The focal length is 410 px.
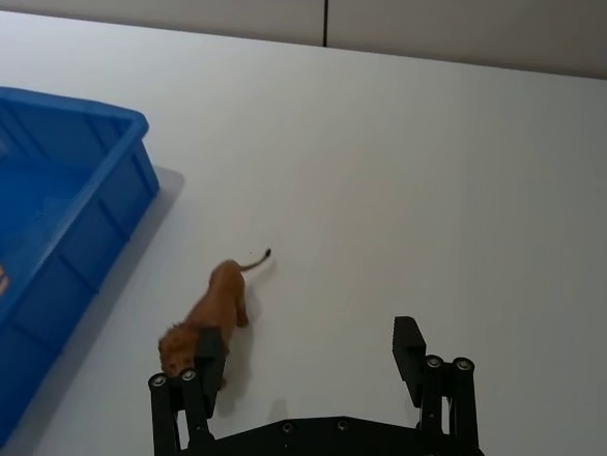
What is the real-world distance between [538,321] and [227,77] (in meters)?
0.380

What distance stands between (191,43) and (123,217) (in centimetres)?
28.5

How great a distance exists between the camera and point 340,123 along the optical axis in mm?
407

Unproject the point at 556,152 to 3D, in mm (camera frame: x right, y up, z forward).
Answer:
(236, 70, 382)

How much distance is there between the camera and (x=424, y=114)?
414mm

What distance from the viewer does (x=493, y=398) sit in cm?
25.6

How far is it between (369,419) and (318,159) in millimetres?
224

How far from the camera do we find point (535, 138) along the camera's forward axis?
0.393m

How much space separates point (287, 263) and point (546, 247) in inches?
8.01

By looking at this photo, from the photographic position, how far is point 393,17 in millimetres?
450

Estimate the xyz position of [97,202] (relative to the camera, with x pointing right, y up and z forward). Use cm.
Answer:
(-13.9, 1.7, 27.2)

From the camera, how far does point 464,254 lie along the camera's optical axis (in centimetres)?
31.8

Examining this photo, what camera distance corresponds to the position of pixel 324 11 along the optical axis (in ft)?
1.522

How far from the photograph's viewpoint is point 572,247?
1.053 ft

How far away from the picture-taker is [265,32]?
0.501 m

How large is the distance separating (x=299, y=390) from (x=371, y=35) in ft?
1.308

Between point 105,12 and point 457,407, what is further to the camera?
point 105,12

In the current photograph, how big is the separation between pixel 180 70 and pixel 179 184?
175mm

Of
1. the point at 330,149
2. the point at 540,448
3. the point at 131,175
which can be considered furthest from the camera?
the point at 330,149

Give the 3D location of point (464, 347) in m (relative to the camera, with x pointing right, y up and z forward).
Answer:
(0.108, -0.081, 0.275)

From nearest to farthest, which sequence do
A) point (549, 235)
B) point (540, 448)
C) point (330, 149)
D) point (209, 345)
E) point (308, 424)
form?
1. point (308, 424)
2. point (209, 345)
3. point (540, 448)
4. point (549, 235)
5. point (330, 149)

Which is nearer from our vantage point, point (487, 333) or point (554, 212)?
point (487, 333)
